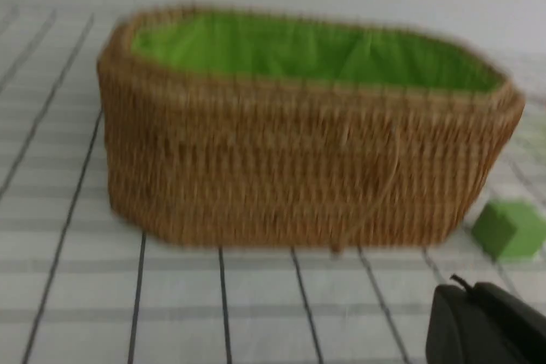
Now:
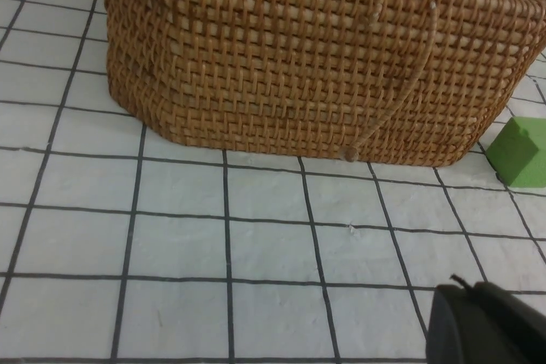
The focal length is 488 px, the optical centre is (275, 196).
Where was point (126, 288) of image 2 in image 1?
out of view
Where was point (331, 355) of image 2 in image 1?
out of view
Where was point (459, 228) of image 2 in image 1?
hidden
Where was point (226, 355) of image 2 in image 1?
out of view
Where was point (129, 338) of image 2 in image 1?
out of view
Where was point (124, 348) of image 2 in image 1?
out of view
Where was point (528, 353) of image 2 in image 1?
on the gripper
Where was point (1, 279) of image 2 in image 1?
out of view
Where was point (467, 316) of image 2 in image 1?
on the gripper
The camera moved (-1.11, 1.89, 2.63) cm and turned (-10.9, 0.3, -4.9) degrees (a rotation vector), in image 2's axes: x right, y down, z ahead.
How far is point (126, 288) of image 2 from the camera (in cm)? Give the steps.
In image 1: out of view, so can't triangulate
Depth ≈ 23.1 cm
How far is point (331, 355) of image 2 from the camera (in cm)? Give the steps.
In image 1: out of view, so can't triangulate
Depth ≈ 23.0 cm
